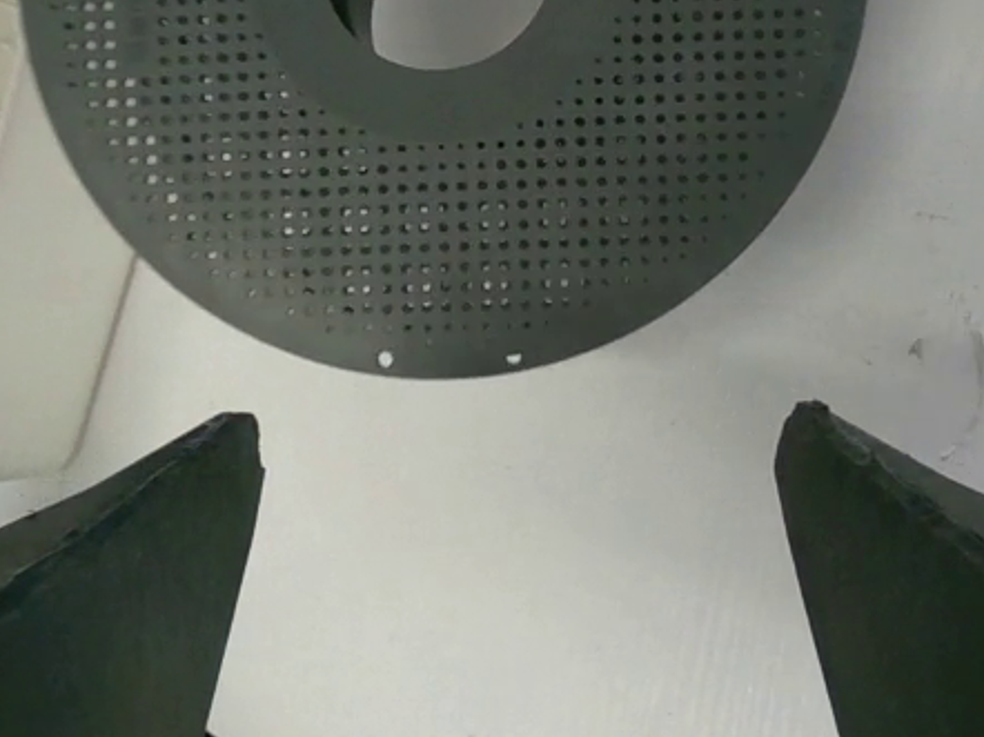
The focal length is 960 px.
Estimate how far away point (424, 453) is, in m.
0.356
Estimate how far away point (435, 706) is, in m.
0.348
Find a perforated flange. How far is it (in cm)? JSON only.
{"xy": [424, 223], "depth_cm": 21.6}
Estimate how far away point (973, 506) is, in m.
0.099
